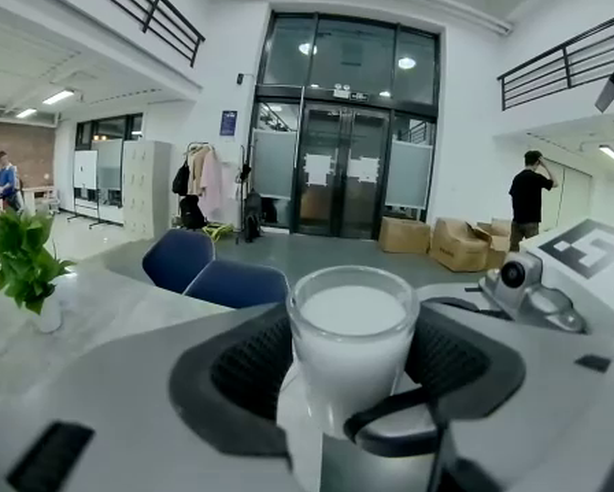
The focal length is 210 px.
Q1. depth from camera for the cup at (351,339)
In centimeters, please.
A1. 8.6cm

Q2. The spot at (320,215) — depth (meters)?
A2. 3.819m

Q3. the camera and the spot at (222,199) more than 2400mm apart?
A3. yes

